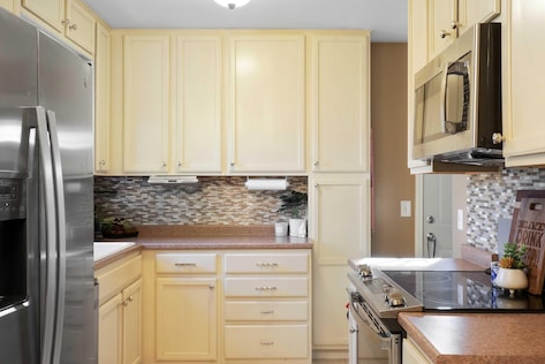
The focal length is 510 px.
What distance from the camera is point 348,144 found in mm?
3582

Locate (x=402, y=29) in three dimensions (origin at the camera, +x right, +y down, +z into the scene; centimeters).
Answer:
(92, -107, 358)

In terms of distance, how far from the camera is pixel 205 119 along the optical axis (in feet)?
11.8

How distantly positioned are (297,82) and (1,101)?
2.53 meters

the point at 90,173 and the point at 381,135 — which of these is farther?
the point at 381,135

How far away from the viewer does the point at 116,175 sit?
3.68m

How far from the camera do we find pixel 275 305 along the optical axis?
3376 millimetres

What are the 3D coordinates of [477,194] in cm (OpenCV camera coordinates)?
(102, 6, 252)

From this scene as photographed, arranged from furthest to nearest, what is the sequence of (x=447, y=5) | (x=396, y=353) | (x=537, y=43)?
(x=447, y=5) > (x=396, y=353) > (x=537, y=43)

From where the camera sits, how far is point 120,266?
9.42ft

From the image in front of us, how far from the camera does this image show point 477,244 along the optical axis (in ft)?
8.27

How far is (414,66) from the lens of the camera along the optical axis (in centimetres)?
246

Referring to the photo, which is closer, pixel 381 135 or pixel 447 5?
pixel 447 5

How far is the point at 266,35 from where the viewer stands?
358 centimetres

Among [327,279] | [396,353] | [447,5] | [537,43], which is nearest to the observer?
[537,43]

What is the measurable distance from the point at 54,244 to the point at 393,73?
3.08m

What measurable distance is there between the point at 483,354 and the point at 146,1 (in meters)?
2.67

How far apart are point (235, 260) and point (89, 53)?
1.61 metres

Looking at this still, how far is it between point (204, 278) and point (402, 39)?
2273 mm

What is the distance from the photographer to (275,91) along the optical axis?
358cm

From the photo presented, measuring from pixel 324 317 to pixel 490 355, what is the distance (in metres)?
2.45

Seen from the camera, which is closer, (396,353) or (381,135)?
(396,353)

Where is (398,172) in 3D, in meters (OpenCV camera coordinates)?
(0.97, -0.08, 3.91)
